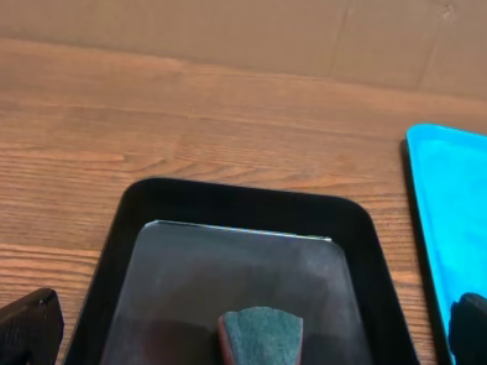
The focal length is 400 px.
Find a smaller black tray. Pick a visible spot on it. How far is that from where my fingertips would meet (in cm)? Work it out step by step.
Where the fingertips would meet: pixel (252, 311), depth ≈ 9.5 cm
Smaller black tray: pixel (287, 229), depth ≈ 32.9 cm
Ahead = object depth - fingertip depth = 32.9 - 9.5 = 23.4 cm
Right of the fingertips ≈ 2.6 cm
Down from the fingertips ≈ 1.6 cm
Straight-line distance = sqrt(ahead^2 + right^2 + down^2) = sqrt(23.4^2 + 2.6^2 + 1.6^2) = 23.6 cm
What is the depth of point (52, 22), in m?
0.556
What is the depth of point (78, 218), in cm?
31.6
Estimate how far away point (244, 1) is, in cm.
55.0
